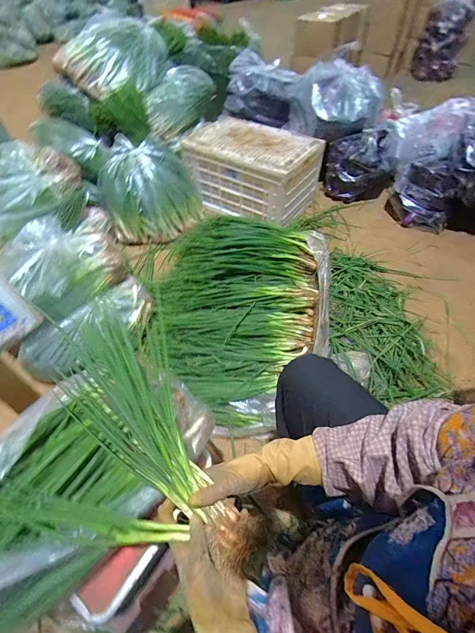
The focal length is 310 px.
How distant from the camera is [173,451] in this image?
42.2 centimetres

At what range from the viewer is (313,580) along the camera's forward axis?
0.410 metres

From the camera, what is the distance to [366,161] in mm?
1416

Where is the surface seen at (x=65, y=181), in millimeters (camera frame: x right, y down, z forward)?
(-642, -503, 1166)

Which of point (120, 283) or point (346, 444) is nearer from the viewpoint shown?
point (346, 444)

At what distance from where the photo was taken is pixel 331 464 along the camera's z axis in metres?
0.389

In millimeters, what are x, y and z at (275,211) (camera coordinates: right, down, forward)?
(166, -454, 1350)

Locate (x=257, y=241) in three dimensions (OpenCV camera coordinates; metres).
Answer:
(0.065, -0.242, 0.999)

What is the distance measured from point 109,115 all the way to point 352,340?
4.225ft

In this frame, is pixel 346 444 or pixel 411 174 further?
pixel 411 174

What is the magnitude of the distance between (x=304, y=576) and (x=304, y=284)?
0.762 m

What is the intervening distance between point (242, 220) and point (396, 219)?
84.3cm

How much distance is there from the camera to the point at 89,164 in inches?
56.51

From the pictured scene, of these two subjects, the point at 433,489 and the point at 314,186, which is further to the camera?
the point at 314,186

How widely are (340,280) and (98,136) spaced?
48.94 inches

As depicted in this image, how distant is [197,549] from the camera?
13.79 inches

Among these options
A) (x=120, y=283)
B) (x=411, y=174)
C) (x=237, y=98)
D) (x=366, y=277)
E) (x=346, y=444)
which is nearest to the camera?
(x=346, y=444)

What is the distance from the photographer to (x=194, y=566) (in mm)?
337

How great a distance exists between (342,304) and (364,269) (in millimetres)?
232

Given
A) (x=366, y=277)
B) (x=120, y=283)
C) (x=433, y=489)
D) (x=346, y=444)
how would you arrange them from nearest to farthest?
(x=433, y=489) → (x=346, y=444) → (x=120, y=283) → (x=366, y=277)

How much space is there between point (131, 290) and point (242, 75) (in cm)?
130.0

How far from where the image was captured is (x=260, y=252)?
1.004 meters

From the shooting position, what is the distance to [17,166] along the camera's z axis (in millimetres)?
1085
